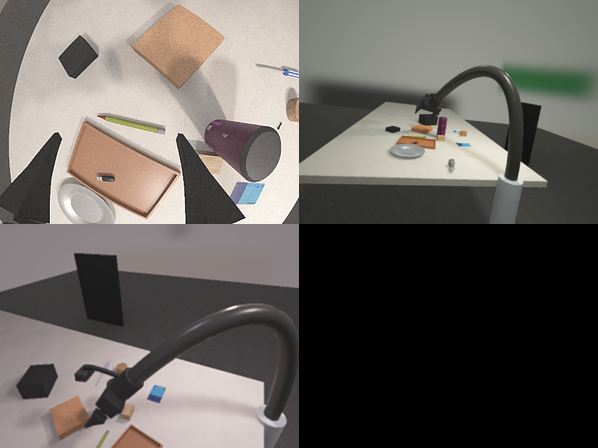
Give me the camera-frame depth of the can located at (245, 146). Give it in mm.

About 96 mm.

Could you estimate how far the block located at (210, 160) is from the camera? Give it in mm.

About 198 mm.

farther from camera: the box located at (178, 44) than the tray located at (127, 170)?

Nope.

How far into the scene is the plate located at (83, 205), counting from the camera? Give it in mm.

About 252 mm.

